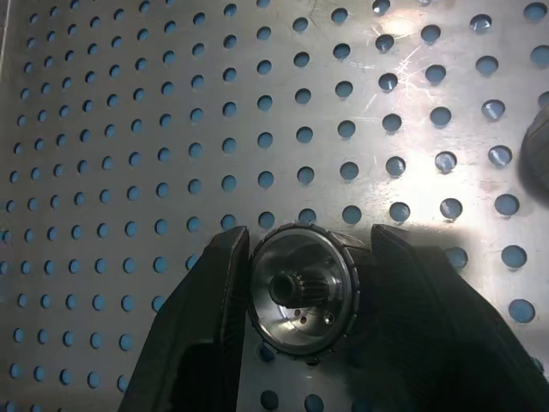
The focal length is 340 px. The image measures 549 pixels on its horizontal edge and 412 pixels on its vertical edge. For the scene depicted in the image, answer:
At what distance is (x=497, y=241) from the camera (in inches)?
3.85

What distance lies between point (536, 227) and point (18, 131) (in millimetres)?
225

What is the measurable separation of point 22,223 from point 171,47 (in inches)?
4.34

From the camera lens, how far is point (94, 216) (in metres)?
0.145

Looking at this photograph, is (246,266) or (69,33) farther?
(69,33)

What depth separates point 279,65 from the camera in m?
0.128

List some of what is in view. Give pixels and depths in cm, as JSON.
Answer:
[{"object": "metal rollers", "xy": [302, 290], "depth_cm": 8.5}]

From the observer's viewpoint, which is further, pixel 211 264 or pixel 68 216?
pixel 68 216

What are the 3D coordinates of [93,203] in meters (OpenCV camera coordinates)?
(-0.081, -0.002, 0.147)

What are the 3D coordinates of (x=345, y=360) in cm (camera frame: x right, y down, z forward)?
(2.1, 4.7, 10.3)

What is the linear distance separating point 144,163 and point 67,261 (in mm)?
57

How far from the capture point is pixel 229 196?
12.6cm

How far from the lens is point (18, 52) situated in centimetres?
17.8

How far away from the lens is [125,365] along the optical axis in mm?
130

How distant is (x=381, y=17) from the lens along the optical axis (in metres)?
0.120

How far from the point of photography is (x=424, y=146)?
10.9 cm

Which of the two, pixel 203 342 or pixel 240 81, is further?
pixel 240 81

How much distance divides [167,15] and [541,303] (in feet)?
0.583
